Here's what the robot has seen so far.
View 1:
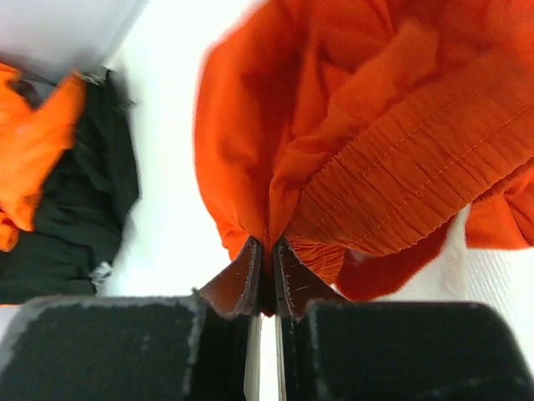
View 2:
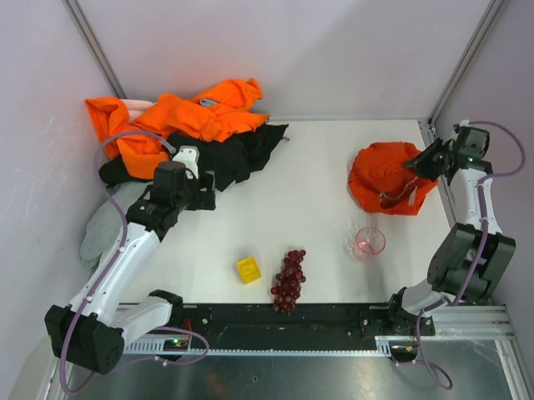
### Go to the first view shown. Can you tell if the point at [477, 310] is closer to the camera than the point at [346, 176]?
Yes

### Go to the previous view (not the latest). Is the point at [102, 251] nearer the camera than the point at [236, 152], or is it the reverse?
point at [236, 152]

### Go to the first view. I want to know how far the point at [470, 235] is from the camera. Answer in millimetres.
249

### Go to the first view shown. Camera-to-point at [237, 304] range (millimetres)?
72

